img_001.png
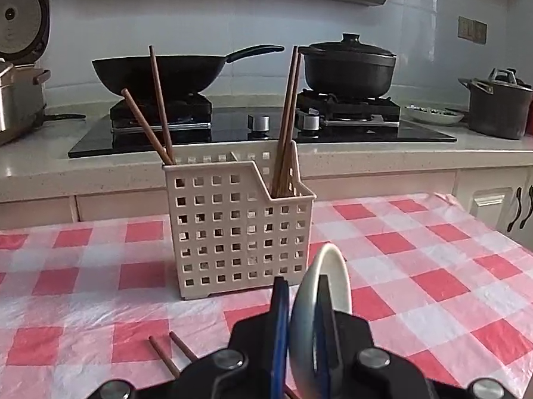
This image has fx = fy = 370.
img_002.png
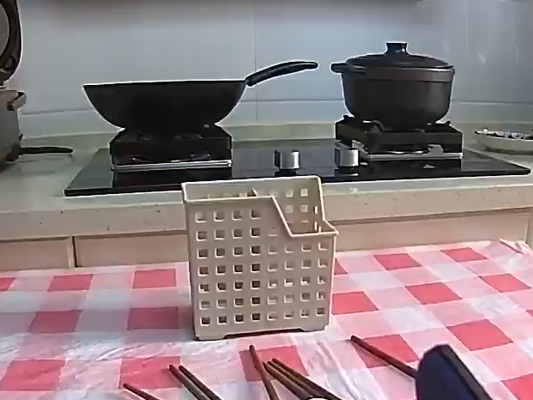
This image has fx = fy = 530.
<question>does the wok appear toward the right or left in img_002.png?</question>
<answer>left</answer>
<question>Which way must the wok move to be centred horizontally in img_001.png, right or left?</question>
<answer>right</answer>
